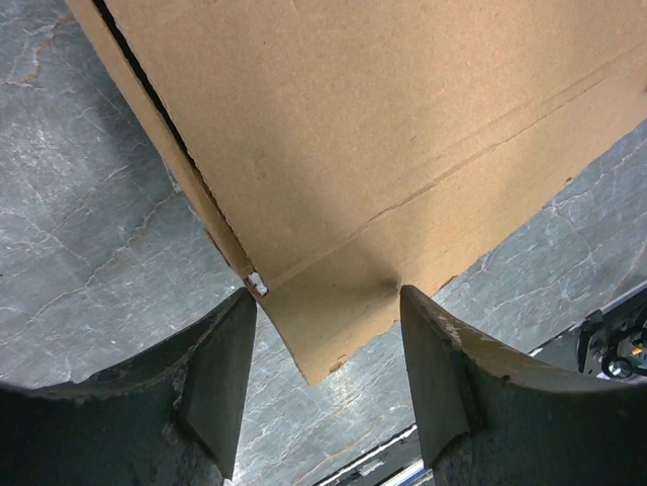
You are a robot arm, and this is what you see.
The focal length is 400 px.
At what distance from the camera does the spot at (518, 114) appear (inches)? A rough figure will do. 6 in.
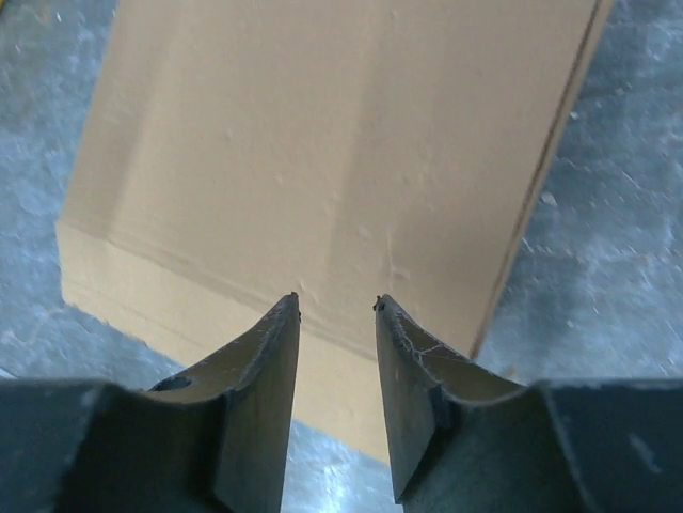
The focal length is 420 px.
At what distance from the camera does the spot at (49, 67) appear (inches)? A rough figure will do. 15 in.
